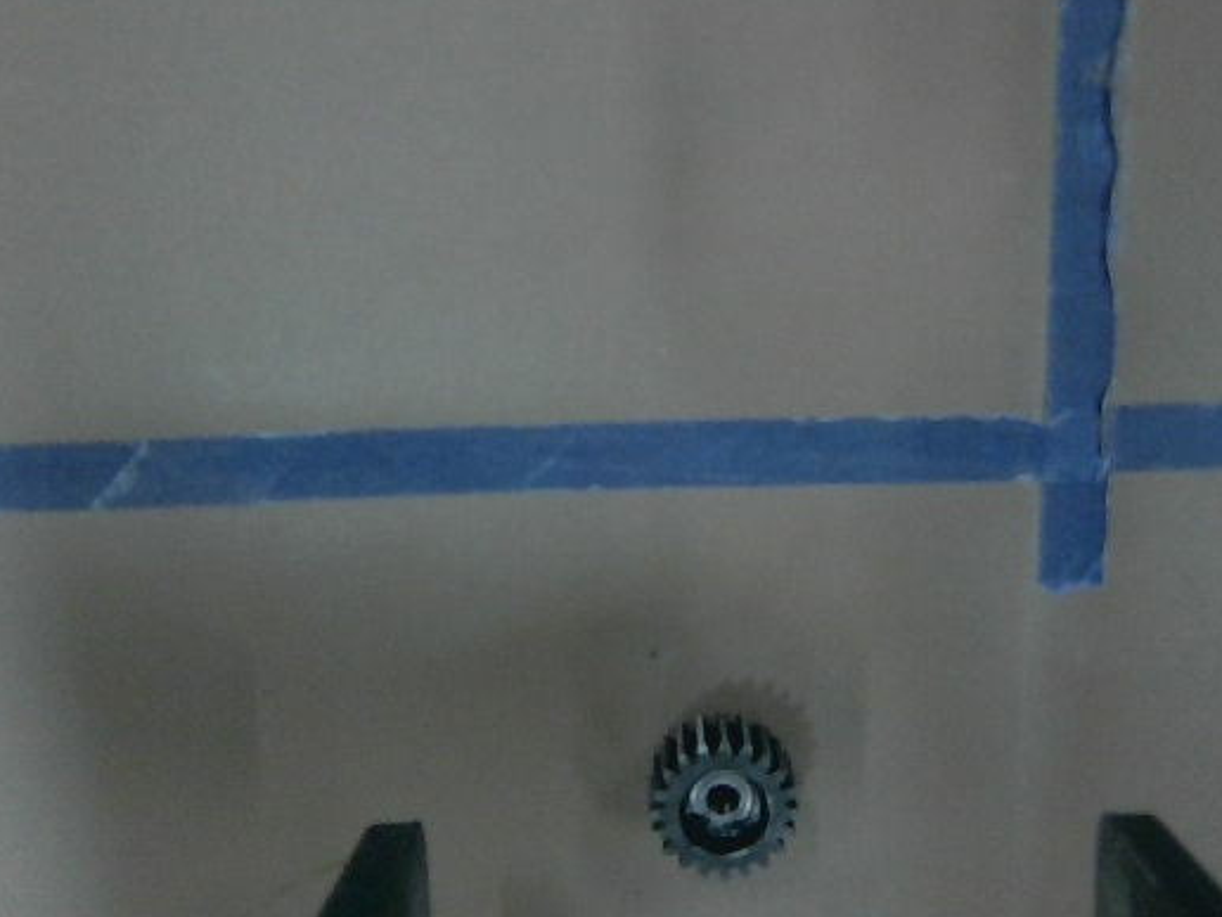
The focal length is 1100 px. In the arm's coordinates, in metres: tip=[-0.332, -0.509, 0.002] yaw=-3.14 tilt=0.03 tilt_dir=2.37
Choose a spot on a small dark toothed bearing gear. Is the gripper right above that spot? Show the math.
Small dark toothed bearing gear: pixel (723, 799)
Going straight down, the gripper lands at: (751, 825)
Error right in the picture: about -0.005 m
Error up in the picture: about 0.003 m
Picture right, in the arm's axes = (cos(yaw), sin(yaw)) = (cos(-3.14), sin(-3.14)) = (-1.000, -0.002)
Picture up, in the arm's axes = (-sin(yaw), cos(yaw)) = (0.002, -1.000)
Move = error right * picture right + error up * picture up = -0.005 * (-1.000, -0.002) + 0.003 * (0.002, -1.000) = (0.005, -0.003) m
Goal = tip + move = (-0.332, -0.509) + (0.005, -0.003) = (-0.327, -0.512) m
Length of the move = sqrt(0.005^2 + (-0.003)^2) = 0.006 m
Lined up (within 0.02 m)? 0.006 < 0.02, so yes
